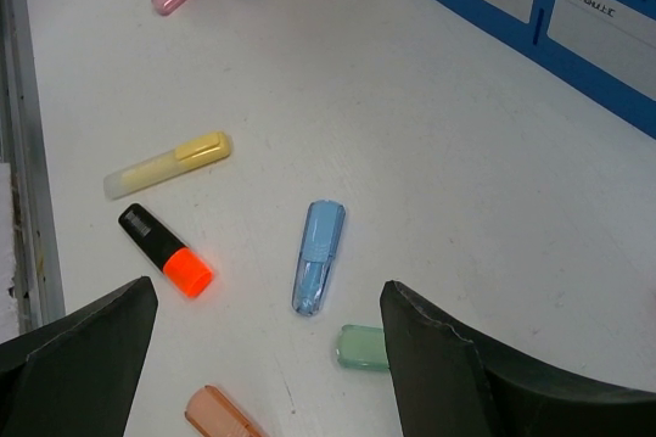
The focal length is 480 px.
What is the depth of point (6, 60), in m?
0.580
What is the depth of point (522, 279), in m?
0.302
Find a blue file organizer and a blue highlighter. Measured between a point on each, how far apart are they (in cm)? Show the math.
Blue file organizer: pixel (586, 6), depth ≈ 29.2 cm
Blue highlighter: pixel (326, 214), depth ≈ 34.6 cm
Gap across the image ≈ 20.1 cm
Depth gap = 34.6 - 29.2 = 5.4 cm
Total distance = sqrt(gap across the image^2 + depth gap^2) = sqrt(20.1^2 + 5.4^2) = 20.8 cm
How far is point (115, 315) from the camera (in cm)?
11.7
